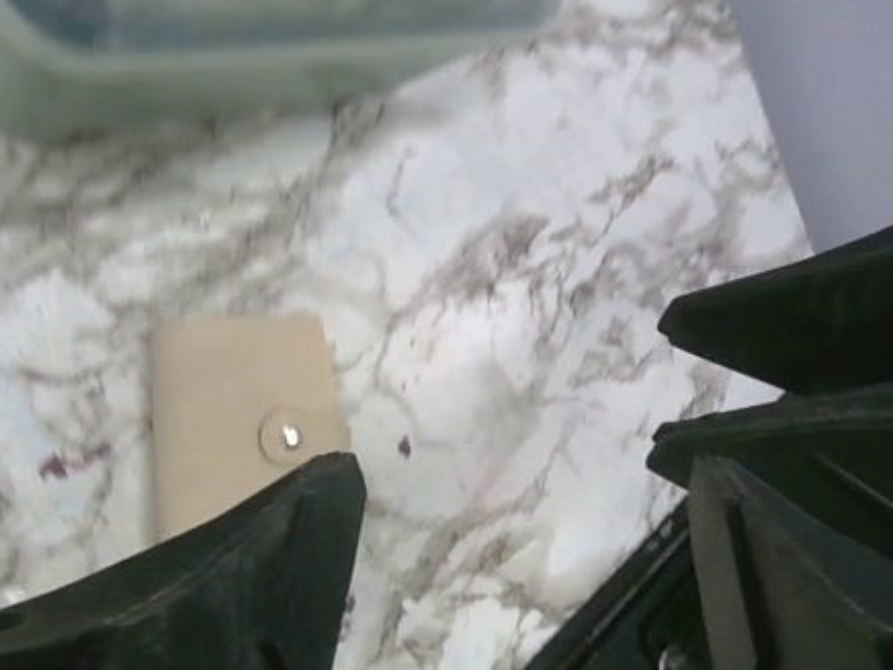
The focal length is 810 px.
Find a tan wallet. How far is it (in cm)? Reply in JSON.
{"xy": [246, 394], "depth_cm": 34.2}
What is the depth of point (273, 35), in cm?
25.0
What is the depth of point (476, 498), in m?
0.426
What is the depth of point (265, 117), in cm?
36.6
